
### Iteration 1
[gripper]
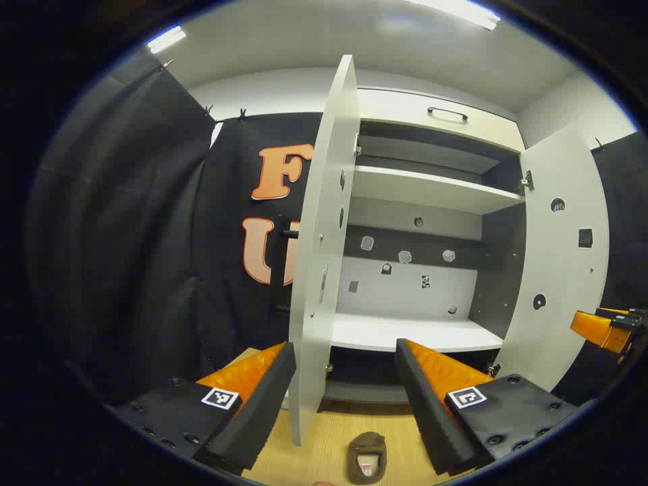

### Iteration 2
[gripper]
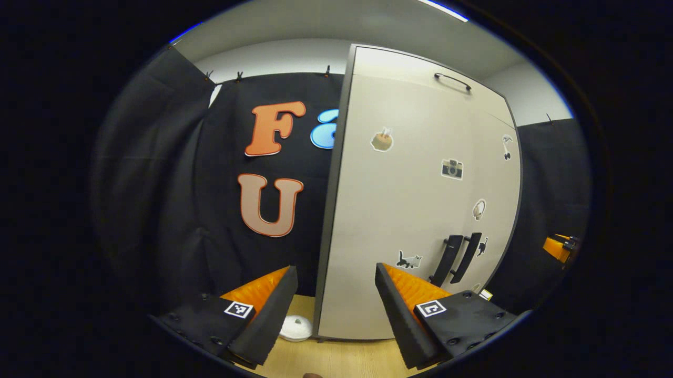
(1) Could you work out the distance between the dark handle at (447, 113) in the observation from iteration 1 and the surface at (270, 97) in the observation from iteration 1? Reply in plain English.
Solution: About 117.6 cm apart.
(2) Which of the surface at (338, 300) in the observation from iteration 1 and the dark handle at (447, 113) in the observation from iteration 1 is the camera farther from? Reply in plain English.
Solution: the surface at (338, 300) in the observation from iteration 1
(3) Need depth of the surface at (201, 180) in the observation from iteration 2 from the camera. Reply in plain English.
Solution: Its depth is about 67.5 cm.
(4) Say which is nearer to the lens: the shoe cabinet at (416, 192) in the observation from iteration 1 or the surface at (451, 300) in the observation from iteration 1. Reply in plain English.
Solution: The shoe cabinet at (416, 192) in the observation from iteration 1 is the nearer one.
